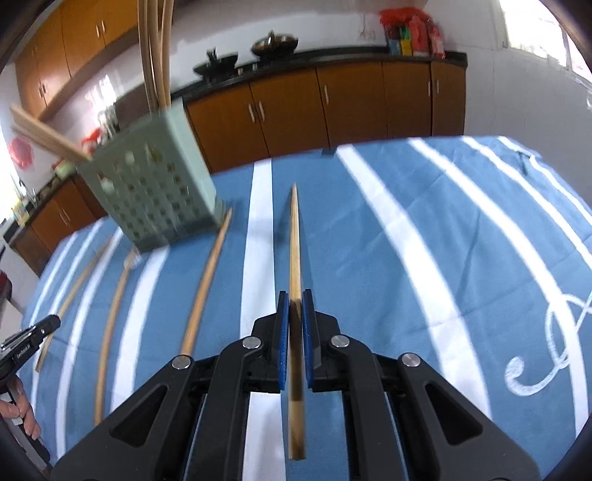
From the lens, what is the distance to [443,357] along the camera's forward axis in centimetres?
10.8

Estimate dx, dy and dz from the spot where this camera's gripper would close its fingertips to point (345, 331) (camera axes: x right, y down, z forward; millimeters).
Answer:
(31, 23, 11)

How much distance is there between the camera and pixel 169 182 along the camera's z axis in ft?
0.641

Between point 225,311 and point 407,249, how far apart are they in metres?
0.157

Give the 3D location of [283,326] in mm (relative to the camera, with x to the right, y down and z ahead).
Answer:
(-5, 34, 86)

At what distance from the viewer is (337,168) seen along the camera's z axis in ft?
0.964

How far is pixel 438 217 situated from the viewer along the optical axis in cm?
19.4

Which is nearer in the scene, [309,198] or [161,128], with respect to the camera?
[161,128]

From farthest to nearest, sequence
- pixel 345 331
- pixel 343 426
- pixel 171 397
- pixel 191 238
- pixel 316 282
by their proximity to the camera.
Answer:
pixel 191 238 > pixel 316 282 > pixel 345 331 > pixel 343 426 > pixel 171 397

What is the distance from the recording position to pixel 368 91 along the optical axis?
1.108 m

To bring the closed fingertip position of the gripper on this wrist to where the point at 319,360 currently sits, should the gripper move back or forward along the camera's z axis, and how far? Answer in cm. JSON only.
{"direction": "back", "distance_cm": 6.1}

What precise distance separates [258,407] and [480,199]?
11.69 inches

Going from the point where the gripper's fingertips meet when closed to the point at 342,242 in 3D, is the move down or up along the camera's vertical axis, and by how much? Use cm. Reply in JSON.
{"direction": "up", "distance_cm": 3.5}

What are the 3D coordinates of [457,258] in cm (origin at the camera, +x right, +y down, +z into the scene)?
(13.6, 1.5, 15.7)

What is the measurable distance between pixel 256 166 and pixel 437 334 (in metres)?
0.326

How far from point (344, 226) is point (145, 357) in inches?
8.61

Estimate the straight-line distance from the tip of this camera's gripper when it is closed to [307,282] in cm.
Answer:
4.7

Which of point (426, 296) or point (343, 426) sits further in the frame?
point (426, 296)

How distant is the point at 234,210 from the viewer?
268 mm

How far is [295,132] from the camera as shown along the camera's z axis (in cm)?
125.1

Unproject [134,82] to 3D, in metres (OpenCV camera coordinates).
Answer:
(-1.319, -1.290, 1.169)

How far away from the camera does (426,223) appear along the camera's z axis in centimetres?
19.2

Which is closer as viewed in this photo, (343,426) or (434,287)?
(343,426)

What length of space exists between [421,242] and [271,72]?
1236 millimetres

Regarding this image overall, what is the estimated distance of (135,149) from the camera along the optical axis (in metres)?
0.160

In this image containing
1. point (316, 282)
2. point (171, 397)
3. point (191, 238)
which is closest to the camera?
point (171, 397)

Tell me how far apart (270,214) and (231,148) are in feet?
3.890
